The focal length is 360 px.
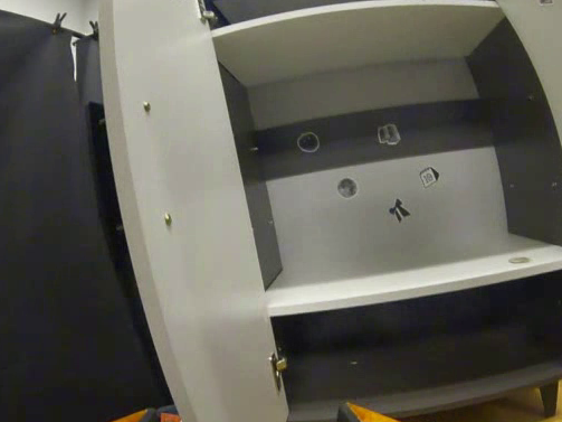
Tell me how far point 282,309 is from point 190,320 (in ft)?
0.729

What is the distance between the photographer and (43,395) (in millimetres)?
631

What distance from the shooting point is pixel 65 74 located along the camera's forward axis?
85.3 centimetres

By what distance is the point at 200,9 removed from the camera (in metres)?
0.429

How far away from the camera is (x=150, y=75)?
25.3cm

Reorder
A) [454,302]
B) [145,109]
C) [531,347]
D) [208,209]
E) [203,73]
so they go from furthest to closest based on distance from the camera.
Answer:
[454,302] → [531,347] → [203,73] → [208,209] → [145,109]

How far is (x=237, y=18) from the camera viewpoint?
2.061 feet

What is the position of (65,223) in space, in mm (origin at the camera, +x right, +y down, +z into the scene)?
(-539, 18, 782)

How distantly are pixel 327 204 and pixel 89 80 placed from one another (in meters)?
0.825

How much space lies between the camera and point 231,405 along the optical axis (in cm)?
27.6

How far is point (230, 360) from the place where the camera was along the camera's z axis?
298 mm

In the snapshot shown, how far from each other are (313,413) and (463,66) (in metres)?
0.798

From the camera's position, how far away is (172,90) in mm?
293

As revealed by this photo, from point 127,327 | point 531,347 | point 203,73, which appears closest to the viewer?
point 203,73

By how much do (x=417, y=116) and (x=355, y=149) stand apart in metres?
0.154

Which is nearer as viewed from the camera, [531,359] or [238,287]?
[238,287]

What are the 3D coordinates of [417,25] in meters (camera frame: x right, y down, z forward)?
(0.223, -0.350, 0.479)

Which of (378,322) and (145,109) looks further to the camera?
(378,322)

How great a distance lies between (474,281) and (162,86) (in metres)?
0.428

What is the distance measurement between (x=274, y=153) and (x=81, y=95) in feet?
2.178

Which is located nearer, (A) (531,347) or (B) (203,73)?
(B) (203,73)

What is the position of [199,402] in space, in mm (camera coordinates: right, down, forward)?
(-60, 160, 225)

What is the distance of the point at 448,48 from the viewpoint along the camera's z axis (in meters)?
0.573
